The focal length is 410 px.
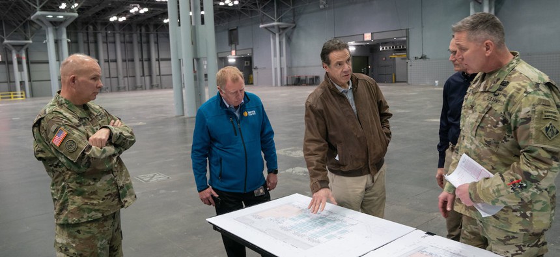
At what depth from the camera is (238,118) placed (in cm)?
298

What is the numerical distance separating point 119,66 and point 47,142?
1534 inches

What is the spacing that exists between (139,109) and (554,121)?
56.9 feet

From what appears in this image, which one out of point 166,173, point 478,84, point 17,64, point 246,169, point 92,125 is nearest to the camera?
point 478,84

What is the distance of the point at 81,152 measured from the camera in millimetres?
2174

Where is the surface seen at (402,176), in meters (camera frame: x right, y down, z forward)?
(1.73, 0.68, 5.76)

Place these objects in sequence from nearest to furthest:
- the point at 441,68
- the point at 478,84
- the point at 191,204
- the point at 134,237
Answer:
the point at 478,84, the point at 134,237, the point at 191,204, the point at 441,68

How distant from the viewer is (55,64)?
25.2 metres

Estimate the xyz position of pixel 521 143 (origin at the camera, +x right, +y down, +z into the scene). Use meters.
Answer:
(0.99, 0.06, 1.67)

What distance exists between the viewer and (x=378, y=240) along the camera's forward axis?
6.56ft

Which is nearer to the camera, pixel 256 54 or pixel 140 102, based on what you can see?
pixel 140 102

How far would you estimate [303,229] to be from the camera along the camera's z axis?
2.17 meters

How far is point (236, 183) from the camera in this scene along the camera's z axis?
9.75 ft

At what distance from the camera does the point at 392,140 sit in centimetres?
841

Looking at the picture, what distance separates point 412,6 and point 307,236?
2675 centimetres

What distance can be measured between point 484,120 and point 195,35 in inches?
470

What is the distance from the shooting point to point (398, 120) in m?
11.1

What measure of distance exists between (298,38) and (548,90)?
32576 millimetres

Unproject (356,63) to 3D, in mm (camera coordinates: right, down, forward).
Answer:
(6287, -5324, 33406)

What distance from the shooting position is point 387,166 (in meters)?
6.37

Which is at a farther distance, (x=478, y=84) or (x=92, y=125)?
(x=92, y=125)

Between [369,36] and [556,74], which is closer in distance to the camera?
[556,74]

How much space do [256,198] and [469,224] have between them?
1498 millimetres
